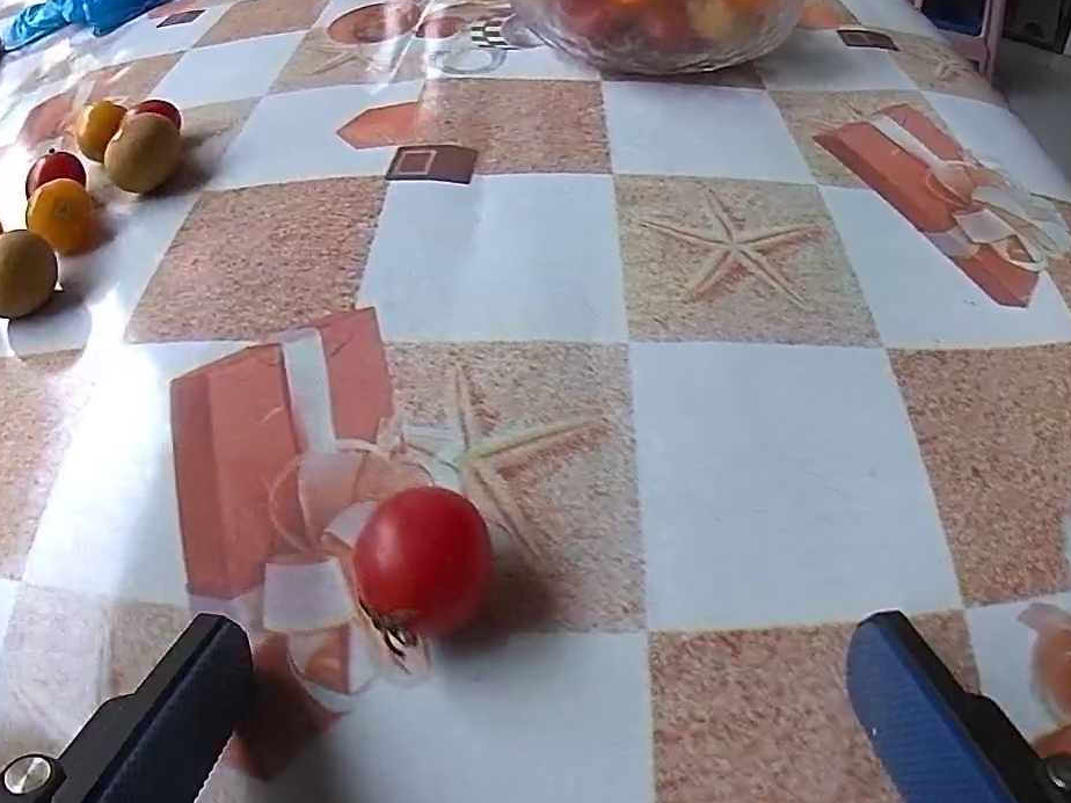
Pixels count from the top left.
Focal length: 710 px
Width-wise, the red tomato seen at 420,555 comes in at 2.2 centimeters.
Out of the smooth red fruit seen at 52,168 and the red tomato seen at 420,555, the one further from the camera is the smooth red fruit.
